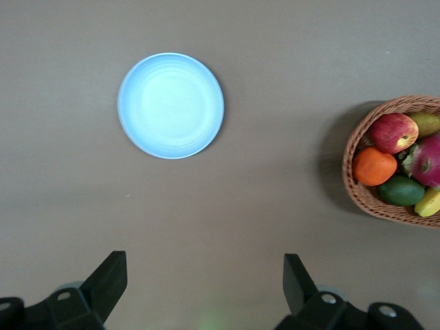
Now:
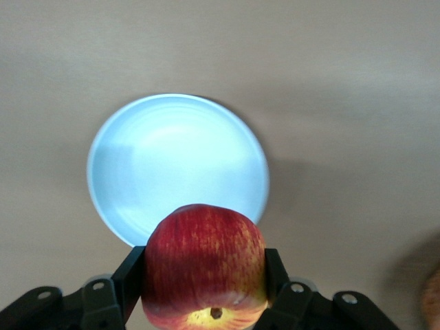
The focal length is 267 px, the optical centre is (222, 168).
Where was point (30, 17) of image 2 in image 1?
[74, 30]
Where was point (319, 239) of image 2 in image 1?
[266, 133]
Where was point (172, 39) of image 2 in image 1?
[153, 26]
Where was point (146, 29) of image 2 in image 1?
[138, 23]
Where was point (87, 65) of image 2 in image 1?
[108, 50]
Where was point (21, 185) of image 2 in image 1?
[77, 133]
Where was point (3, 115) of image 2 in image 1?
[64, 89]
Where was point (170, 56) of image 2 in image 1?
[153, 36]
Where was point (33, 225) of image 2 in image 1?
[87, 159]
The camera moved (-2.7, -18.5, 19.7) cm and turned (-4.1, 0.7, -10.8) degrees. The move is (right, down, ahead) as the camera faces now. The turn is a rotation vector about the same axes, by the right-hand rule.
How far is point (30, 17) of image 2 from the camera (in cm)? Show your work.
In image 1: (74, 30)
Lens distortion: small
With the camera's turn undone = (74, 30) rotated by (4.1, -0.7, 10.8) degrees = (95, -24)
Parallax in x = 95 - 30 = 65 px
Pixels from centre = 95 - 222 = -127 px
Depth = (focal length × move right - pixels from centre × move ahead) / parallax = (267 × (-2.7) - (-127) × 19.7) / 65 = (-720.9 - (-2501.9)) / 65 = 1781 / 65 = 27.4 cm
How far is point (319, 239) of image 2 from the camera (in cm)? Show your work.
In image 1: (266, 133)
Lens distortion: small
With the camera's turn undone = (266, 133) rotated by (4.1, -0.7, 10.8) degrees = (271, 122)
Parallax in y = 122 - 239 = -117 px
Pixels from centre = 122 - 168 = -46 px
Depth = (focal length × move down - pixels from centre × move ahead) / parallax = (267 × (-18.5) - (-46) × 19.7) / (-117) = (-4939.5 - (-906.2)) / (-117) = -4033.3 / (-117) = 34.5 cm
